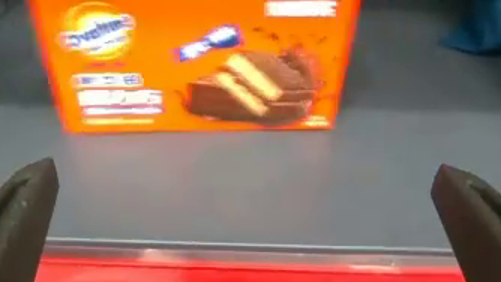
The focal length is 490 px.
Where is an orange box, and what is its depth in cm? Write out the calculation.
Pixel: (194, 35)
Edge pixels: (40, 44), (352, 39)
Apparent size = sqrt((352 - 40)**2 + (44 - 39)**2) = 312 px
Actual size ~ 17.7 cm
Depth = focal length * actual size / apparent size = 490 * 17.7 / 312 = 27.8 cm
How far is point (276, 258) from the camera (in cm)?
25.5
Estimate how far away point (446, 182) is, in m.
0.12
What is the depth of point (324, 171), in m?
0.30
